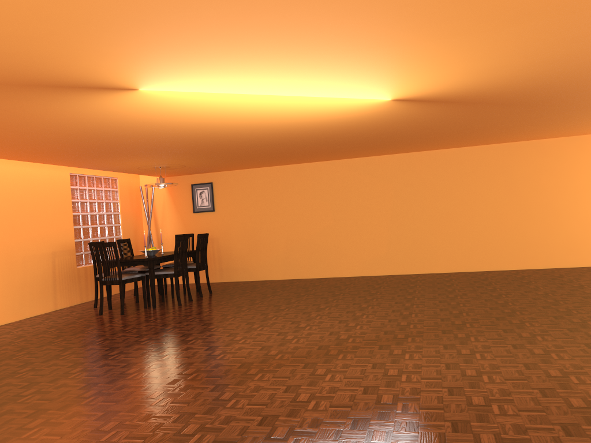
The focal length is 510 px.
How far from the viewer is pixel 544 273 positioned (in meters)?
6.39

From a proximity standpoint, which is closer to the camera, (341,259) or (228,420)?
(228,420)

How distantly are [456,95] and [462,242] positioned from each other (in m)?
3.74

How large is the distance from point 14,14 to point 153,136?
104 inches

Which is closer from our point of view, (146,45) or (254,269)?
(146,45)

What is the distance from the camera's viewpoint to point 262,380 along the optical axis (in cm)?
292

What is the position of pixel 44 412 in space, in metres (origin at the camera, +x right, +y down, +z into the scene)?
(-1.31, 0.99, 2.66)

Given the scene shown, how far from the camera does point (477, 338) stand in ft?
11.5

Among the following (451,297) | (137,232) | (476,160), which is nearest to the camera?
(451,297)

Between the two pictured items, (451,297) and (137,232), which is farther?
(137,232)

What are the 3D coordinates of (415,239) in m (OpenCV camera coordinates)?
(1.69, 0.26, 7.21)

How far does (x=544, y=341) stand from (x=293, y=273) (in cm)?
466

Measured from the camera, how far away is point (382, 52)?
102 inches

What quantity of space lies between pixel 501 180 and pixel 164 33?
230 inches

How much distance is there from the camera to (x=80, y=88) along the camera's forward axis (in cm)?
283

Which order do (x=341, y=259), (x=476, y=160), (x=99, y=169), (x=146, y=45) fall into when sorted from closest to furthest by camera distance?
(x=146, y=45)
(x=99, y=169)
(x=476, y=160)
(x=341, y=259)

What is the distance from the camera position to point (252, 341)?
390 centimetres

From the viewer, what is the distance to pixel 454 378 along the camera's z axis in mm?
2729

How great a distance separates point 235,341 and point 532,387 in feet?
7.08

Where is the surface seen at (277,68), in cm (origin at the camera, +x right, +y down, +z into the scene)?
(-9, -81, 273)

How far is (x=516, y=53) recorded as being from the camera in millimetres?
2776

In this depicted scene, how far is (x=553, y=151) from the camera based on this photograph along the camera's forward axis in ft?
22.1

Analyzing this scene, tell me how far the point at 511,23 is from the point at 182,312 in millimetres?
4220
